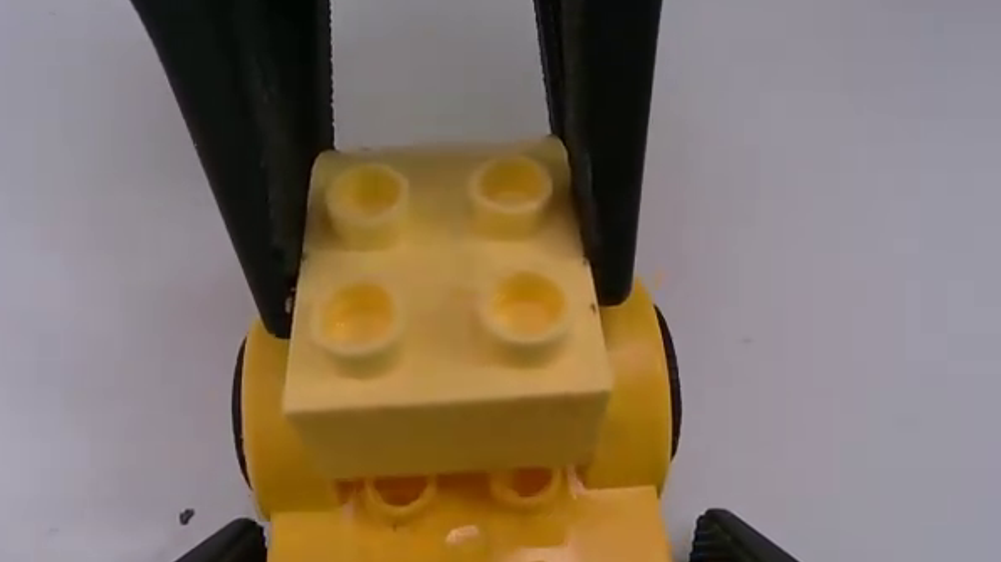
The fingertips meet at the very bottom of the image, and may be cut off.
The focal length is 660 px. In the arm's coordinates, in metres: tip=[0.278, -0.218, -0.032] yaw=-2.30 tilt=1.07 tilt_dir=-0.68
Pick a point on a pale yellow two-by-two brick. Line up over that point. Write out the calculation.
Pale yellow two-by-two brick: pixel (447, 267)
Going straight down, the gripper lands at: (481, 551)
Gap right in the image ≈ 0.000 m
Gap up in the image ≈ 0.020 m
Image right, in the arm's axes = (cos(yaw), sin(yaw)) = (cos(-2.30), sin(-2.30)) = (-0.666, -0.746)
Image up, in the arm's axes = (-sin(yaw), cos(yaw)) = (0.746, -0.666)
Move = gap right × image right + gap up × image up = 0.000 × (-0.666, -0.746) + 0.020 × (0.746, -0.666) = (0.015, -0.013) m
New position = tip + move = (0.278, -0.218) + (0.015, -0.013) = (0.293, -0.231) m
Distance to move = √(0.015² + (-0.013)²) = 0.01985 m
Lined up before moving (within 0.02 m)? 0.01985 < 0.02, so yes
